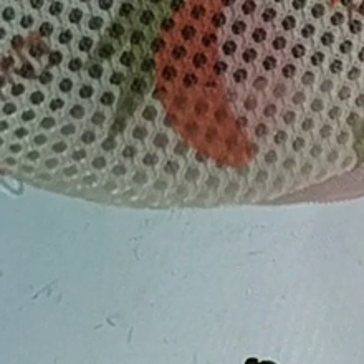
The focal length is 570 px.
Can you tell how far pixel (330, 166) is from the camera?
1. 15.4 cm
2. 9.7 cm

2

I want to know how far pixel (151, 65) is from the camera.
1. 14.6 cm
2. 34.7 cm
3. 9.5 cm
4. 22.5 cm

3

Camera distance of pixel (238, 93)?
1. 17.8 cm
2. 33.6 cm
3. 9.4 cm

3

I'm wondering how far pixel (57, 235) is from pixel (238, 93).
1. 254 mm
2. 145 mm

1

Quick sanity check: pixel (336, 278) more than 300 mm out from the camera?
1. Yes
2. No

2

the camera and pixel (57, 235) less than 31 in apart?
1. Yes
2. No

1

